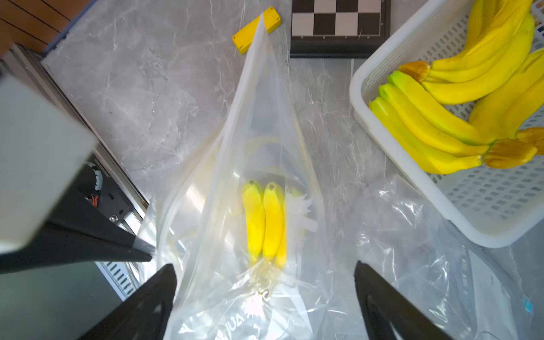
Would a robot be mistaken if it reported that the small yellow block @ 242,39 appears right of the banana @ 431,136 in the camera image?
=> yes
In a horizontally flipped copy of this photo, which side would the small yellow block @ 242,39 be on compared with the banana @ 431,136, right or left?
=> right
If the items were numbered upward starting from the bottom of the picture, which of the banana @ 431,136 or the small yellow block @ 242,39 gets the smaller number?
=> the banana
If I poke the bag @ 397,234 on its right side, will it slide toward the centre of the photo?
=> yes
